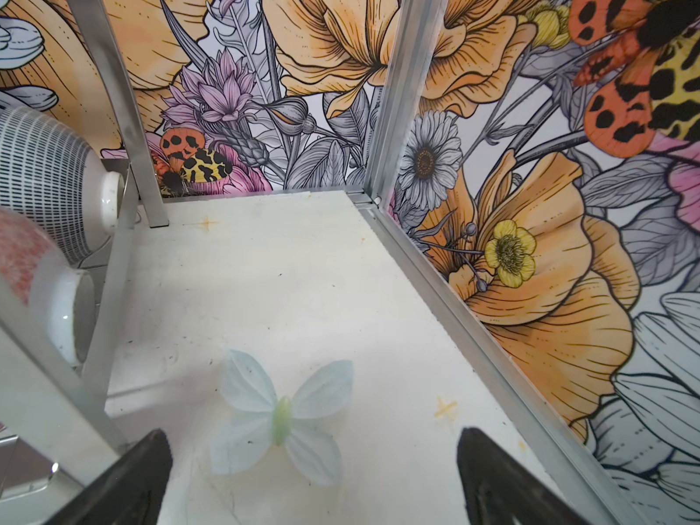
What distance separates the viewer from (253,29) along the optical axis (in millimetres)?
330

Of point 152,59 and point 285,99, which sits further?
point 285,99

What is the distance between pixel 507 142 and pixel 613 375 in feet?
0.699

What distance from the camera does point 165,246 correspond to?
0.970ft

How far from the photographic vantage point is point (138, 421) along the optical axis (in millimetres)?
173

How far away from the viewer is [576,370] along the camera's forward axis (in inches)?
11.21

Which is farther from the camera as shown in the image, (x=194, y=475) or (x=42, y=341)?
(x=194, y=475)

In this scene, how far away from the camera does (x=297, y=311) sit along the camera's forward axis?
0.268 meters

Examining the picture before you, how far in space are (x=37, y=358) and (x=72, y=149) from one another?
185 mm

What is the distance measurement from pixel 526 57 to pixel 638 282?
202 mm

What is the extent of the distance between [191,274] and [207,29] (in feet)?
0.816

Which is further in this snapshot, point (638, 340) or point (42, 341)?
point (638, 340)

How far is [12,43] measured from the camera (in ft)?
0.820

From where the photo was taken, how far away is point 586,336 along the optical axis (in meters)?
0.276

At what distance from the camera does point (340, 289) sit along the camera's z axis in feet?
0.982

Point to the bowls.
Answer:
(48, 167)

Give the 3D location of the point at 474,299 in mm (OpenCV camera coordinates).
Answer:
(149, 44, 378)

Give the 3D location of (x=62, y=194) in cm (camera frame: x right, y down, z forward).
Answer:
(-18.9, -4.2, 17.3)
